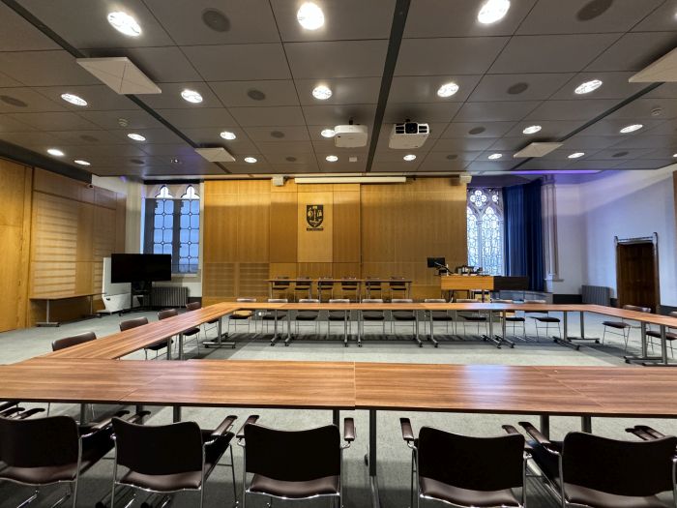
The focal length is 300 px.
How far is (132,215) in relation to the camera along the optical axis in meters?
10.5

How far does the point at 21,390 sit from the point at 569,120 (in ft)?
22.8

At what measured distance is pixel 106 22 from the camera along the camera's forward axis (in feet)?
9.34

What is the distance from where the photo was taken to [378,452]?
244 cm

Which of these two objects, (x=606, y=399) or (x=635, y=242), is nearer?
(x=606, y=399)

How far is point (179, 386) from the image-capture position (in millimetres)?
1935

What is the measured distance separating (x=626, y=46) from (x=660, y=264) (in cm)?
752

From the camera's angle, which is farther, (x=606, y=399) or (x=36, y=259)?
(x=36, y=259)

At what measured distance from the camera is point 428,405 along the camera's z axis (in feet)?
5.35

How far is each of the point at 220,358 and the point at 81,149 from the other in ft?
16.6

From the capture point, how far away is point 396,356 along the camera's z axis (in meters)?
4.86

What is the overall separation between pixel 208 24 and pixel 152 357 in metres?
4.70

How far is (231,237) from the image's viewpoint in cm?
1027

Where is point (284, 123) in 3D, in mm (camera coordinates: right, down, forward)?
(-871, -2120, 4918)

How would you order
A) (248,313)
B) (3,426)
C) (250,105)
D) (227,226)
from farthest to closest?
(227,226), (248,313), (250,105), (3,426)

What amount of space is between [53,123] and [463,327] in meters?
8.65

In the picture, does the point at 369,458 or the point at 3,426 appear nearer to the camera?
the point at 3,426

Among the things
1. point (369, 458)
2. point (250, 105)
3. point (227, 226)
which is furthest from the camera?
point (227, 226)

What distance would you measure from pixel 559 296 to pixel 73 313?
49.1ft

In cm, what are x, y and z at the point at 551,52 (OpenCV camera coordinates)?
(227, -215, 323)

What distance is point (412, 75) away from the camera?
3.64 m

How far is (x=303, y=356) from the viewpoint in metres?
4.83

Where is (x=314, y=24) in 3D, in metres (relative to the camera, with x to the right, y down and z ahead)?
(-0.22, -2.17, 2.87)
